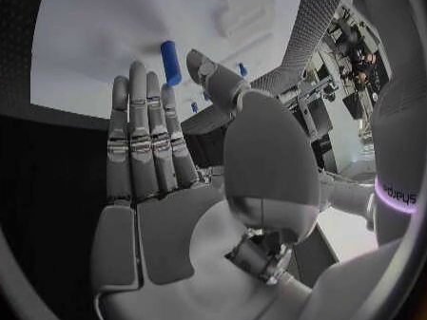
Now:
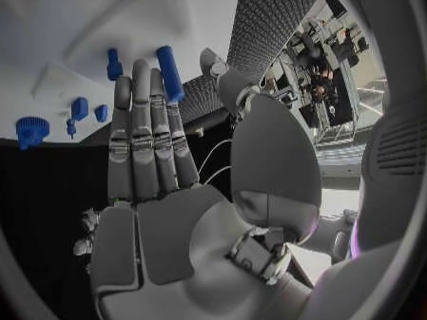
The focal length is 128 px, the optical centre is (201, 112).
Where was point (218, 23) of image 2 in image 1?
[283, 33]
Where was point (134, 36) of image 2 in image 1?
[248, 42]
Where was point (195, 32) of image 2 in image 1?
[272, 39]
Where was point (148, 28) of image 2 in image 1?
[255, 38]
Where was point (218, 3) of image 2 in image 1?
[285, 23]
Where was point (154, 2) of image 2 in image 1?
[261, 26]
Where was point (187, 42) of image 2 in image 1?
[268, 44]
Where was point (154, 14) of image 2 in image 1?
[259, 31]
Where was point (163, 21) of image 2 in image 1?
[262, 34]
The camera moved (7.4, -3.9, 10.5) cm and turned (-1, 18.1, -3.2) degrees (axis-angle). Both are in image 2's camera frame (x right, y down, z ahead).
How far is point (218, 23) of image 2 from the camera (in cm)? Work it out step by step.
Match in image 1: (283, 33)
Lens distortion: too large to triangulate
Depth by eye ~ 12.2 cm
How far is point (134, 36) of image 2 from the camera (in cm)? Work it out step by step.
Match in image 1: (248, 42)
Lens distortion: too large to triangulate
Depth by eye ~ 9.1 cm
